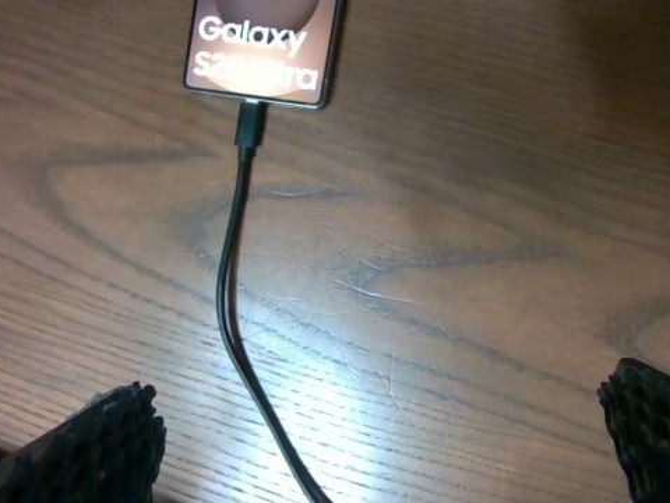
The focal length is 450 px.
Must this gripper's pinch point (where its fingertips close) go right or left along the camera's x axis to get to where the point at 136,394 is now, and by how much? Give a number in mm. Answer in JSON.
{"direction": "left", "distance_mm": 46}

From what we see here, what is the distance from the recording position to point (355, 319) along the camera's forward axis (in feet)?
0.79

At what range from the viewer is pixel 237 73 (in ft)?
0.78

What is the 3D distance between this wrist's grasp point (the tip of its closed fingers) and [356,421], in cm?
15.9

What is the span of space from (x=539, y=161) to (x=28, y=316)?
294mm

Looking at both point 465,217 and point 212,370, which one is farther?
point 212,370

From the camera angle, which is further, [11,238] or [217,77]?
[11,238]

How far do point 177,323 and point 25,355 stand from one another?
9.5cm

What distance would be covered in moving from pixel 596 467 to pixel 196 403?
8.54 inches

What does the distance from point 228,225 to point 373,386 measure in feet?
0.38

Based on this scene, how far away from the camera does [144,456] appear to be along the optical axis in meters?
0.09

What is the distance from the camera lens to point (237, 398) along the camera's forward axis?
0.830 ft

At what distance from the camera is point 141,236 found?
0.841ft

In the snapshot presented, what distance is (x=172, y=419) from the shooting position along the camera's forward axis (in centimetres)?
26.0

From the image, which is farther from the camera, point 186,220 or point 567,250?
point 186,220

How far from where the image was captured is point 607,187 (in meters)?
0.22

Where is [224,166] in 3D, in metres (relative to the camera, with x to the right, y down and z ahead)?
(-0.059, -0.045, 0.248)

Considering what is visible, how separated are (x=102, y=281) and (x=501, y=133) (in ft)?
0.76

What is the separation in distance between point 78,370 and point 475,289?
8.91 inches

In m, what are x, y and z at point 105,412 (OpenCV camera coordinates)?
(-0.040, 0.029, 0.083)

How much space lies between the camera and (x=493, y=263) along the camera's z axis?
229 millimetres

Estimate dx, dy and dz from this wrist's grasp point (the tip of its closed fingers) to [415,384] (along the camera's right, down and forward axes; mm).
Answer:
(36, 36, 143)

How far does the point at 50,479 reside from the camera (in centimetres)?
6.9

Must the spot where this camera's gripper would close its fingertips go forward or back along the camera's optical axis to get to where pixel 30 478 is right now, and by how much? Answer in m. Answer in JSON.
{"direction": "back", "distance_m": 0.029}

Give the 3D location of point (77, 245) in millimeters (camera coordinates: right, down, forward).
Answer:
(-144, -4, 263)
